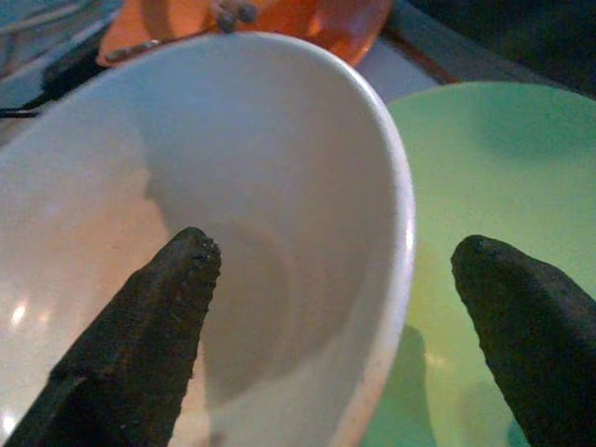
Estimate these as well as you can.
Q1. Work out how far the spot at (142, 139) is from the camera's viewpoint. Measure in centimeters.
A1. 15.8

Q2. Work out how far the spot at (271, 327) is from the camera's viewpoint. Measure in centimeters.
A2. 13.3

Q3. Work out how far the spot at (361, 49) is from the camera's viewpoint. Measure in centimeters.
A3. 24.0

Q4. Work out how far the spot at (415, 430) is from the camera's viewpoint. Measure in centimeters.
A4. 11.4

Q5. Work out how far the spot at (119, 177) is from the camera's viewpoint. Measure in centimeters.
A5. 16.1

